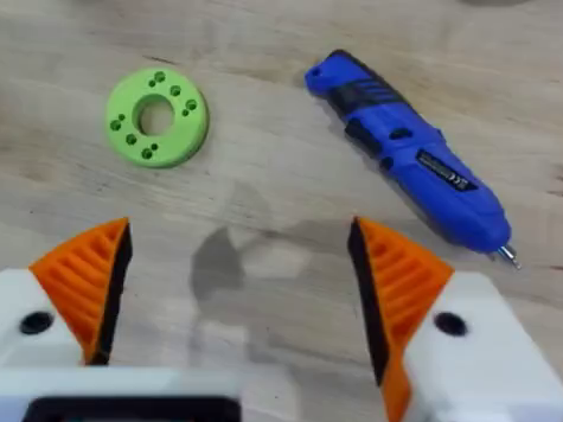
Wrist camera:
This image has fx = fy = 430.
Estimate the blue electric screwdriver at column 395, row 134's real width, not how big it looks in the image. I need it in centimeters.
4.7 cm
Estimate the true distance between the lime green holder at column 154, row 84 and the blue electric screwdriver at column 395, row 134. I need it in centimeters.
20.8 cm
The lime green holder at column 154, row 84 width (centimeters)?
9.0 cm
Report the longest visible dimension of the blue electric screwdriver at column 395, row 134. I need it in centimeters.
23.4 cm
